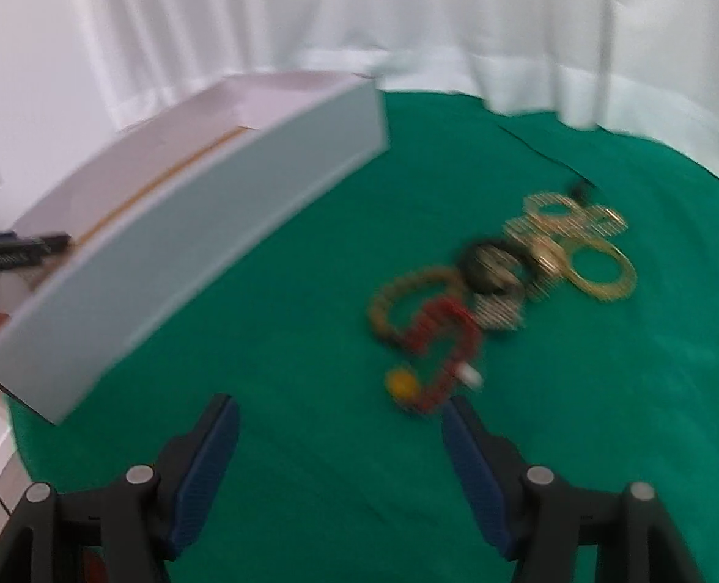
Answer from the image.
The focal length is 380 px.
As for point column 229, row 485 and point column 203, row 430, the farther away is point column 229, row 485.
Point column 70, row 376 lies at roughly 23.1 cm from the camera.
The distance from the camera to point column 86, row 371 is 24.1 cm.
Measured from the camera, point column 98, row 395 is 22.9 cm away.
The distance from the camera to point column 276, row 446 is 18.7 cm.
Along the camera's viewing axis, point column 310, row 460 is 18.0 cm out.
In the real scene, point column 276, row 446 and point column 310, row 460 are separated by 2.1 cm, point to point.
